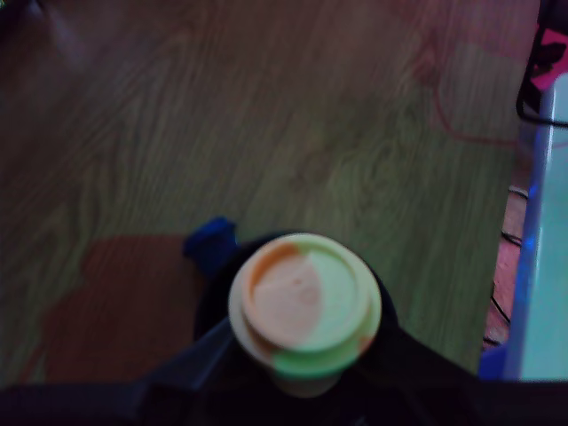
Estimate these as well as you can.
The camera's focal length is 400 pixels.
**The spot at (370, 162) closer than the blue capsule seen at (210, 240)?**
no

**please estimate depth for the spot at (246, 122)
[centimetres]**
30.5 cm or so.

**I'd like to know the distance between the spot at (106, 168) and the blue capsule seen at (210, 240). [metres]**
About 0.106 m apart.

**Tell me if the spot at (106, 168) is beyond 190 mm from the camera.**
yes

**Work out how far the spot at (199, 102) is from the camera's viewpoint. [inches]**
Depth: 12.1 in.

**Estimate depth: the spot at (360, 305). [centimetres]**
Close to 8.9 cm.

